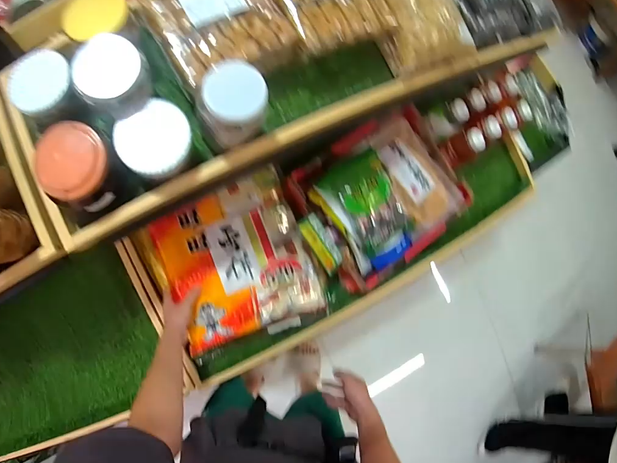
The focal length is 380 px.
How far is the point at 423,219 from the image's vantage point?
876mm

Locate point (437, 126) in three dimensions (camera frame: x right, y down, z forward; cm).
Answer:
(35.6, -27.7, 94.1)

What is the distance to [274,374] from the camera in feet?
4.81

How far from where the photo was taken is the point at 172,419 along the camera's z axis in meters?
0.44

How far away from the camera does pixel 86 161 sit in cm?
37.4

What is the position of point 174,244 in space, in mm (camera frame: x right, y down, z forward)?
(-283, 26, 764)

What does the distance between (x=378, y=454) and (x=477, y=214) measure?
790 mm

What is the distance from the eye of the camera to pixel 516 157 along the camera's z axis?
1.11m

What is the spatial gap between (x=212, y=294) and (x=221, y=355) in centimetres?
18.2

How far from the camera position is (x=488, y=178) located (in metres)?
1.08

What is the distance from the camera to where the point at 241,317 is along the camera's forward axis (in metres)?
0.79

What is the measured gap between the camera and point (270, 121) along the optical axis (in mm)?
555

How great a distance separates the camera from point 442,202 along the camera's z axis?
85.8 cm

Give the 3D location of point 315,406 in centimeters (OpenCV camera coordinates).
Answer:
(3.4, 42.3, 85.2)
